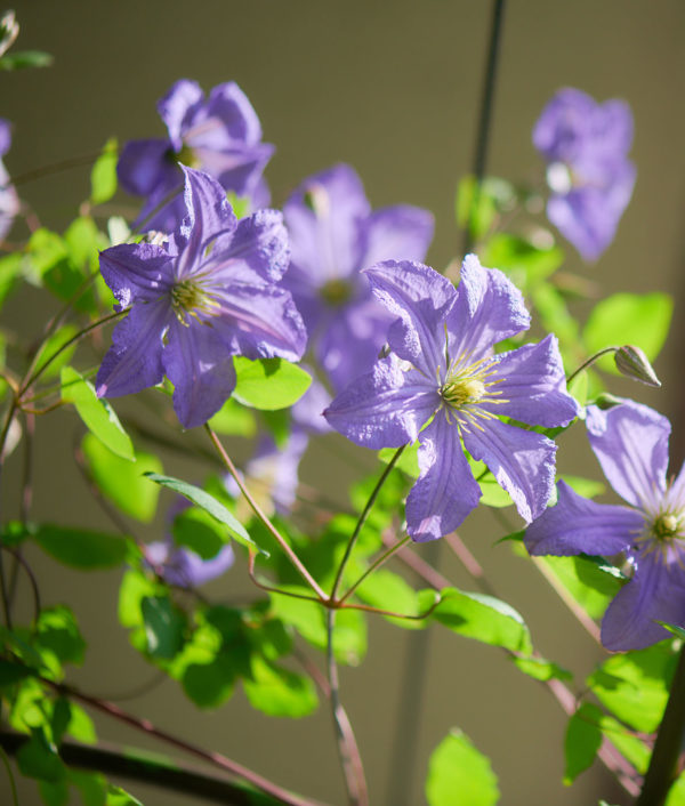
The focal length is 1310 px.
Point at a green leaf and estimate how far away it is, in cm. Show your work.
Pixel: (207, 506)
Opposite edges: (146, 473), (267, 553)
Apparent span = sqrt((267 - 146)^2 + (553 - 473)^2) = 145 px
Real span ≈ 4.4 cm
Distance from the camera = focal length * real span / apparent span = 1310 * 4.4 / 145 = 39.8 cm
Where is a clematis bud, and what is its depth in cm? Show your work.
Pixel: (635, 365)
Opposite edges: (618, 349), (660, 385)
Apparent span = sqrt((660 - 618)^2 + (385 - 349)^2) = 55 px
Real span ≈ 1.8 cm
Distance from the camera = focal length * real span / apparent span = 1310 * 1.8 / 55 = 42.9 cm
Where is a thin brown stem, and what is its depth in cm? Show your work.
Pixel: (264, 516)
Opposite edges: (204, 425), (321, 598)
Apparent span = sqrt((321 - 204)^2 + (598 - 425)^2) = 209 px
Real span ≈ 6.5 cm
Distance from the camera = focal length * real span / apparent span = 1310 * 6.5 / 209 = 40.7 cm
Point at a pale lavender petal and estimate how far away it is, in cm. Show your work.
Pixel: (441, 483)
Opposite edges: (434, 539), (443, 410)
Apparent span = sqrt((443 - 434)^2 + (539 - 410)^2) = 129 px
Real span ≈ 3.9 cm
Distance from the camera = focal length * real span / apparent span = 1310 * 3.9 / 129 = 39.6 cm
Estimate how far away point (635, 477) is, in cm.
44.1
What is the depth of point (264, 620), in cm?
53.1
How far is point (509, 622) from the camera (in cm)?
42.7
